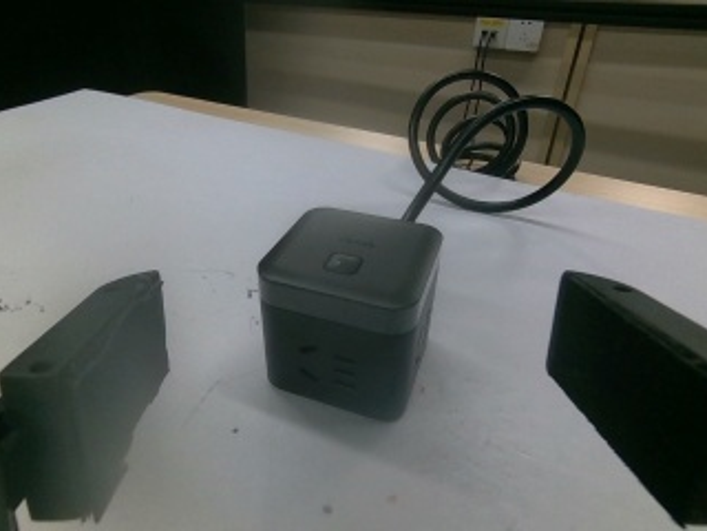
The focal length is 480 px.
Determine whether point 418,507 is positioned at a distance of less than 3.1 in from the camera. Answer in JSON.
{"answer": false}
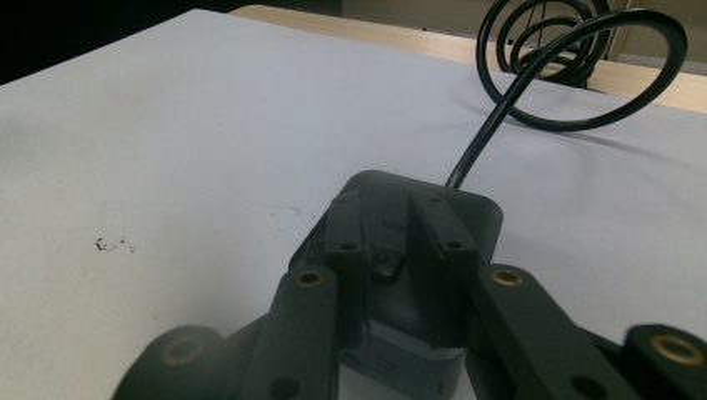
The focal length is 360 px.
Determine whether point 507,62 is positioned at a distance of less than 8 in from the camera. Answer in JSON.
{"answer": false}
